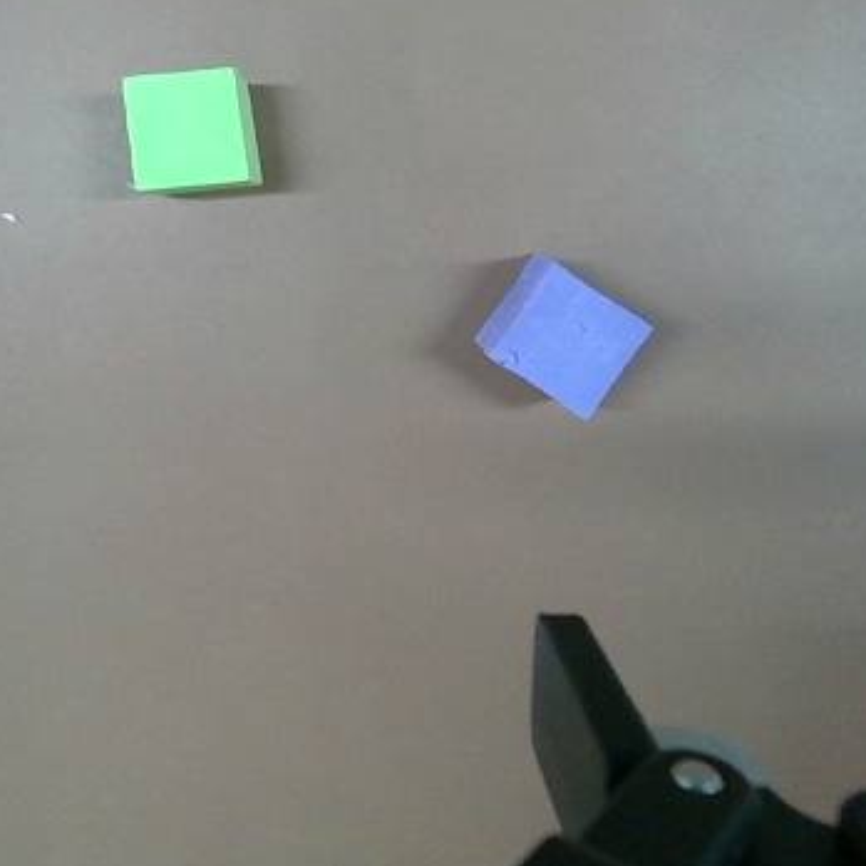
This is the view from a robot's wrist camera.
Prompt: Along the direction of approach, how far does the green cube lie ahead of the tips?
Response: around 0.342 m

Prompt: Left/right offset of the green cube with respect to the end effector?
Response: left: 0.052 m

